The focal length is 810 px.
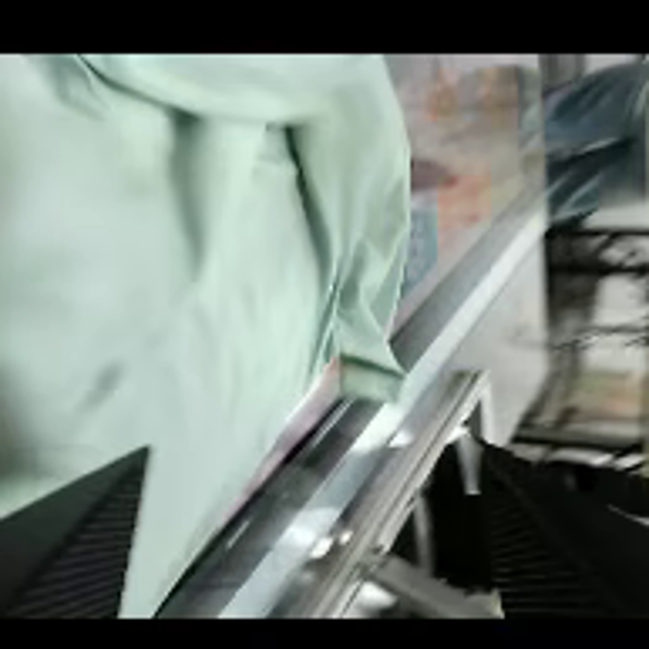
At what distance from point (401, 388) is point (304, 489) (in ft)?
2.133

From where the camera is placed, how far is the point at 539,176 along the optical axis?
1.197 m

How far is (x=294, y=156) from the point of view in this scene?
1.652ft

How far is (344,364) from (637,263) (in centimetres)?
257.6

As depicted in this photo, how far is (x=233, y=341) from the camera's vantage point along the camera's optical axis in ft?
1.507

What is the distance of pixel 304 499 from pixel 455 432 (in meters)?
0.766

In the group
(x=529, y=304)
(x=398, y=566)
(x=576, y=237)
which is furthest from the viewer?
(x=576, y=237)

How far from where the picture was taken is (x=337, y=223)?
53.4 centimetres

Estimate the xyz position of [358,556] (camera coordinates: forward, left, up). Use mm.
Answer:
(112, -5, -33)

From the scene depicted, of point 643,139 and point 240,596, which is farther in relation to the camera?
point 643,139

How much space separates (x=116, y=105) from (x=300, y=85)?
0.485 feet

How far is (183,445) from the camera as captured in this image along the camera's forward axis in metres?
0.437

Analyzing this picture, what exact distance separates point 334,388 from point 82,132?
391mm

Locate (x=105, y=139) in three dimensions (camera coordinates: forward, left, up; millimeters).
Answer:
(361, 98, 83)

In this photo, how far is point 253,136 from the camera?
447mm

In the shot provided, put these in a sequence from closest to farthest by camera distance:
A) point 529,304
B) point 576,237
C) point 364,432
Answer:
point 364,432, point 529,304, point 576,237

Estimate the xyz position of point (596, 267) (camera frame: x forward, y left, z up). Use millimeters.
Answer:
(3077, -1026, 215)

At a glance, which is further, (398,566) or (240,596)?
(240,596)

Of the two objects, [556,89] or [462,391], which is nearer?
[462,391]

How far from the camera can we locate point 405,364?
2.646 feet

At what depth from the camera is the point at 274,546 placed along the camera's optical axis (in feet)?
1.919

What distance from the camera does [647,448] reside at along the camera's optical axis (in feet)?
10.108

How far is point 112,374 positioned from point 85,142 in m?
0.106
